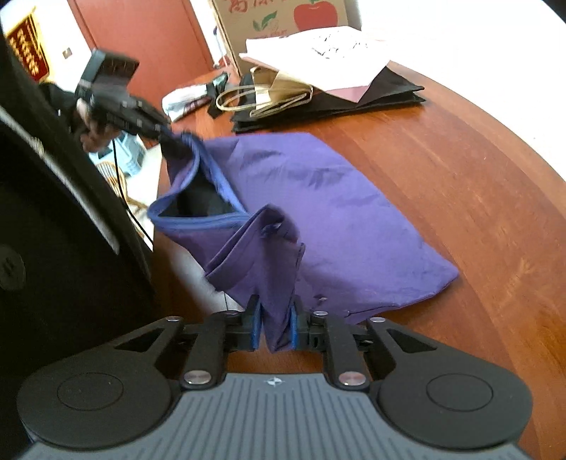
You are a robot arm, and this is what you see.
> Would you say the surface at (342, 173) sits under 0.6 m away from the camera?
Yes
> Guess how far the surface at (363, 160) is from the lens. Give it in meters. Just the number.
0.366
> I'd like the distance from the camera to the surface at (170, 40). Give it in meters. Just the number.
1.747
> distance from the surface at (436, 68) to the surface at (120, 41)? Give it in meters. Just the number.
2.469
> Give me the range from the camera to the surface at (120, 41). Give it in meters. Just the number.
1.573
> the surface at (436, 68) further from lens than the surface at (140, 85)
No
